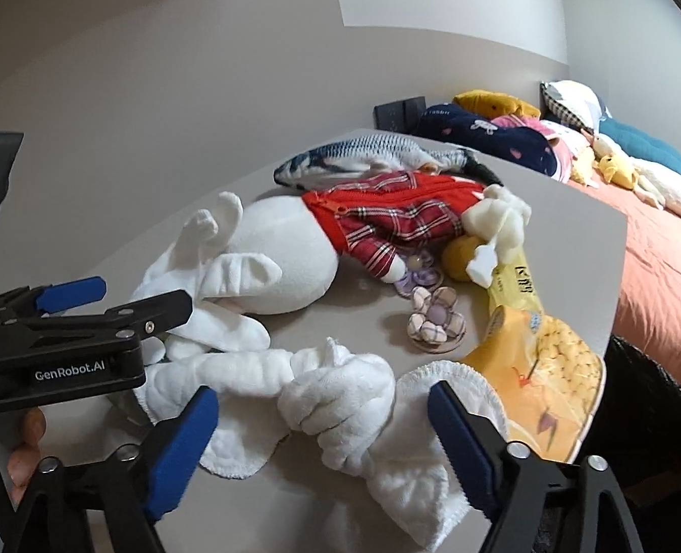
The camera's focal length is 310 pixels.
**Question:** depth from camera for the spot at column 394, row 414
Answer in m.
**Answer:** 0.117 m

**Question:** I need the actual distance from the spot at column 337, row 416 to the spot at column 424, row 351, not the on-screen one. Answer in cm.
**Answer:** 8.6 cm

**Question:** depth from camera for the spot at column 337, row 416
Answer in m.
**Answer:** 0.113 m

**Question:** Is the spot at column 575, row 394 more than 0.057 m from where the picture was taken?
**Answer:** yes

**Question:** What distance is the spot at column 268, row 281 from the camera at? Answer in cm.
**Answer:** 16.1 cm

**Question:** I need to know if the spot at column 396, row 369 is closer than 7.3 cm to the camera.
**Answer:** no

